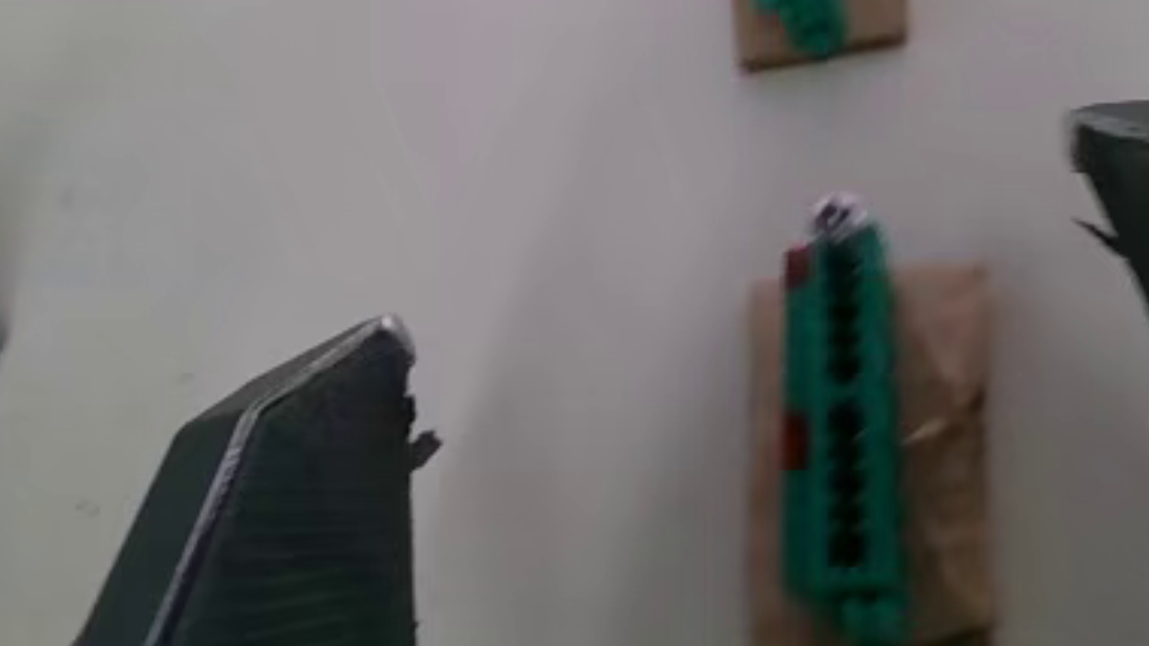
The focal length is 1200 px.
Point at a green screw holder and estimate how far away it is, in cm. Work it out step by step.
Location: (838, 316)
Edge pixels: (844, 198), (844, 635)
Size in the image = 635 - 198 = 437 px
True size ≈ 4.5 cm
Depth = focal length * true size / size in the image = 1200 * 4.5 / 437 = 12.4 cm
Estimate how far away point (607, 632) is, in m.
0.124
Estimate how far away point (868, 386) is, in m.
0.118
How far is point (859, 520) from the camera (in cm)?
11.4
